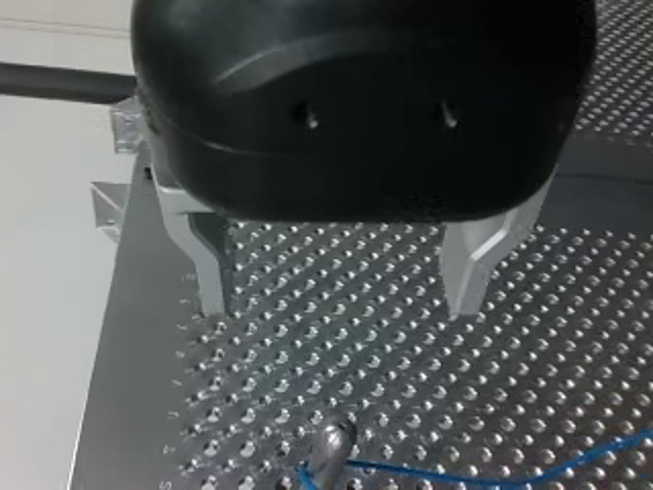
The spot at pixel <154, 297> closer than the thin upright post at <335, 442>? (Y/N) N.
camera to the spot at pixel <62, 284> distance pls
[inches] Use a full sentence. From where the picture was taken, the spot at pixel <62, 284> is about 16.7 inches away.
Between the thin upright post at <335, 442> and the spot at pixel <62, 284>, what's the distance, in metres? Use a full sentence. The real-world distance between the thin upright post at <335, 442> and the spot at pixel <62, 284> is approximately 0.299 metres.
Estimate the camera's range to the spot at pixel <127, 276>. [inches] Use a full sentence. In camera coordinates, the spot at pixel <127, 276> has a depth of 16.1 inches.
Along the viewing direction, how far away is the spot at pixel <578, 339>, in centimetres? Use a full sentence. In this image, the depth of the spot at pixel <578, 339> is roughly 44.0 centimetres.
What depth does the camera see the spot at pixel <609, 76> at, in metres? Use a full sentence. The camera is separated from the spot at pixel <609, 76> by 0.686 metres.
